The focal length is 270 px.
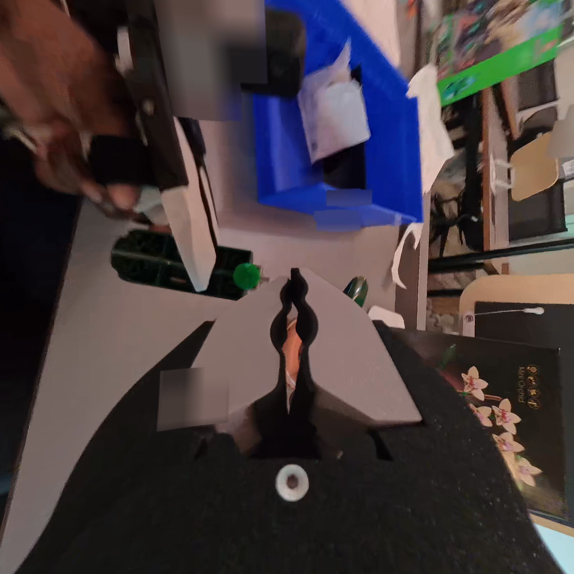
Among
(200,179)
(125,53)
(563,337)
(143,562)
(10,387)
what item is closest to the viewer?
(143,562)

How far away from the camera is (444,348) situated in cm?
35.4

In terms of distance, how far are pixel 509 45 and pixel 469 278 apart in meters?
3.844

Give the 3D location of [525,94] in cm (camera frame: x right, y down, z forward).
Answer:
(207.1, -165.2, 231.4)

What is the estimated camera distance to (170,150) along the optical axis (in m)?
0.137

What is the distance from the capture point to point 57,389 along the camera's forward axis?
199 millimetres

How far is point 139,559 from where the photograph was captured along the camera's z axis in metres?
0.040

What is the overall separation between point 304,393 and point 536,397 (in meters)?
0.395

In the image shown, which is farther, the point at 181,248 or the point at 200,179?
the point at 200,179

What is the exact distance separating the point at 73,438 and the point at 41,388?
45 millimetres

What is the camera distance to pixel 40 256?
29.4 centimetres

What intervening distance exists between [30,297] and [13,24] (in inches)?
9.76

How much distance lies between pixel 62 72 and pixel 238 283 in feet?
0.444

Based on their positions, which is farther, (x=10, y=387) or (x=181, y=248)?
(x=10, y=387)

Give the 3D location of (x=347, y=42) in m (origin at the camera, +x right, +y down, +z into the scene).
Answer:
(0.075, -0.294, 0.334)

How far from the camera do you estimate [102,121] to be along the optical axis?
13.9 cm

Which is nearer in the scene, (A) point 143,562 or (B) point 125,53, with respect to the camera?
(A) point 143,562

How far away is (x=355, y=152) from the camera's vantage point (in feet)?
1.264

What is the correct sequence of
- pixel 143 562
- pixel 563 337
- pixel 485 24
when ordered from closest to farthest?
pixel 143 562 → pixel 563 337 → pixel 485 24

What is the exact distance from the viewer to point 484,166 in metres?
1.634

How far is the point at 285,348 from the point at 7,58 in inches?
10.03

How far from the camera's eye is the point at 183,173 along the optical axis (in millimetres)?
140

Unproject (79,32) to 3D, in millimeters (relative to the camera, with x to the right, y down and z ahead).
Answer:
(-106, -131, 148)
